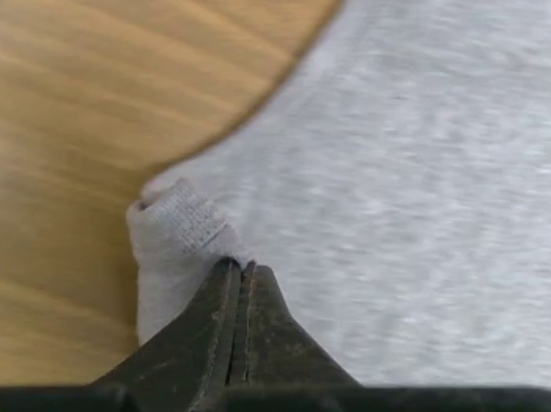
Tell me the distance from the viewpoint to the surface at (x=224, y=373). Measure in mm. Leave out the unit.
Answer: 82
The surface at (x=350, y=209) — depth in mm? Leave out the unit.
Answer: 220
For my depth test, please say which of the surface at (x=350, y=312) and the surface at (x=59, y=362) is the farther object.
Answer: surface at (x=350, y=312)
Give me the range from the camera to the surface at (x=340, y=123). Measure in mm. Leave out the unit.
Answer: 214
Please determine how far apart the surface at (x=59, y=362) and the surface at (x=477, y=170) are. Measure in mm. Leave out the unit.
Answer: 164
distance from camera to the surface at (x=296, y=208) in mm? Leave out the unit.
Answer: 213
